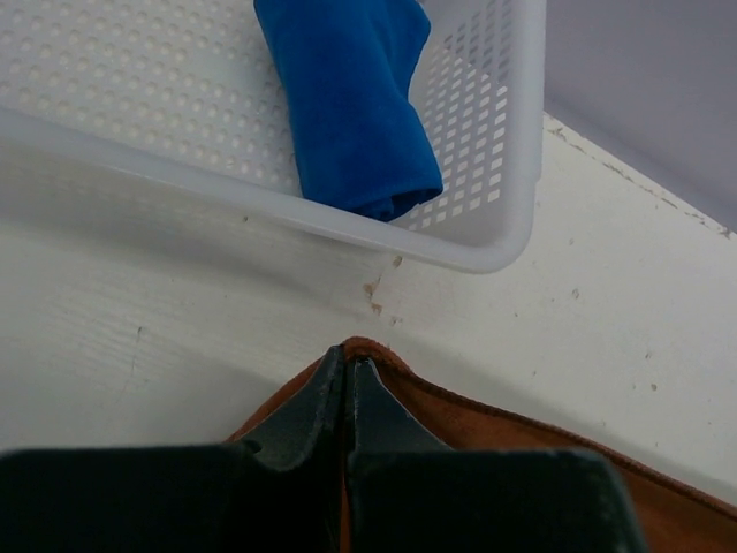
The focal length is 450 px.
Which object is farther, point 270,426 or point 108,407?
point 108,407

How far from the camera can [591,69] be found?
1.245 feet

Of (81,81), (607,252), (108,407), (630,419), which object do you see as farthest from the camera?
(607,252)

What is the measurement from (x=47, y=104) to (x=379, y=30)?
198 mm

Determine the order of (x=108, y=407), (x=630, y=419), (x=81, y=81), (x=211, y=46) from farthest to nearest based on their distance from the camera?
1. (x=630, y=419)
2. (x=211, y=46)
3. (x=81, y=81)
4. (x=108, y=407)

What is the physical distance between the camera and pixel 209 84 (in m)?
0.292

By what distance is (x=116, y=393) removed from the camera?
0.771 ft

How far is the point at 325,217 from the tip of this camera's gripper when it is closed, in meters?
0.066

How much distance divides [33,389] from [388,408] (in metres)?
0.218

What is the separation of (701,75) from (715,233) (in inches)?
7.37

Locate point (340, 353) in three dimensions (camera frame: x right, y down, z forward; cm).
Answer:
(-1.1, 2.2, 13.8)

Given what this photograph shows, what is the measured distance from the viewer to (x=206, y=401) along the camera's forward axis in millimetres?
250

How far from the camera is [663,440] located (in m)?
0.371

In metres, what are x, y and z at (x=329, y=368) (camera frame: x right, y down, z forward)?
(-0.012, 0.024, 0.122)

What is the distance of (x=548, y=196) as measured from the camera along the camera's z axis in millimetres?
388

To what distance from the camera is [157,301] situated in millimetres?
253

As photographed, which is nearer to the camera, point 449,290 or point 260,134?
point 260,134

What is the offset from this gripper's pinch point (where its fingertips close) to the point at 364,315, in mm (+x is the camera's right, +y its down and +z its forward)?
(1, -1, 150)

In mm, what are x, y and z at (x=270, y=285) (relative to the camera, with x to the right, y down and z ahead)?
(-66, 3, 279)

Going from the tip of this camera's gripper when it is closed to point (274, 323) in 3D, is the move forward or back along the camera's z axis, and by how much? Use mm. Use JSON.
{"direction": "forward", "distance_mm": 126}

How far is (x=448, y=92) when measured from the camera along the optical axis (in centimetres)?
31.5

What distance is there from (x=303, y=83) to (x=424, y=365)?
193 mm

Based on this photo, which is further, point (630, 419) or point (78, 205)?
point (630, 419)

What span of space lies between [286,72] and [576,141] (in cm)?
28.6

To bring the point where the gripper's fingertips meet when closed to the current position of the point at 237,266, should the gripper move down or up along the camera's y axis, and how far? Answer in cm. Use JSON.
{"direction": "up", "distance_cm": 3.3}

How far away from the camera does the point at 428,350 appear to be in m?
0.309

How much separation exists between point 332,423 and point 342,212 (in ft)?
0.392
